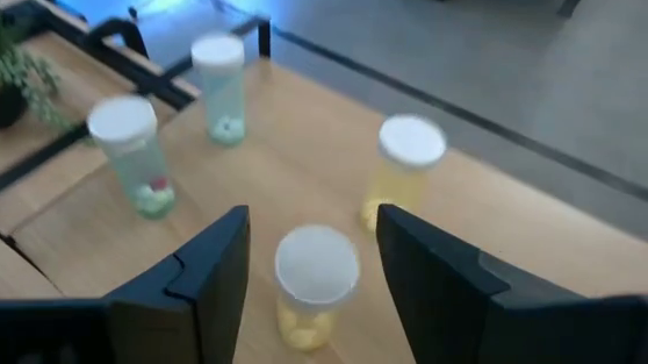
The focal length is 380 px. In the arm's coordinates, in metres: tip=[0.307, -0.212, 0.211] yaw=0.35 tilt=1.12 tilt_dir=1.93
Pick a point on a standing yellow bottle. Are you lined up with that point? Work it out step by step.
Standing yellow bottle: at (310, 283)
Spot straight below the gripper: (317, 245)
Gap right in the image ≈ -0.003 m
Gap up in the image ≈ -0.012 m
Image right, in the arm's axes = (cos(yaw), sin(yaw)) = (cos(0.35), sin(0.35)) = (0.939, 0.343)
Image up, in the arm's axes = (-sin(yaw), cos(yaw)) = (-0.343, 0.939)
Move = gap right × image right + gap up × image up = -0.003 × (0.939, 0.343) + (-0.012) × (-0.343, 0.939) = (0.001, -0.012) m
New position = tip + move = (0.307, -0.212) + (0.001, -0.012) = (0.308, -0.224) m
Distance to move = √(0.001² + (-0.012)²) = 0.012 m
Lined up (within 0.02 m)? 0.012 < 0.02, so yes
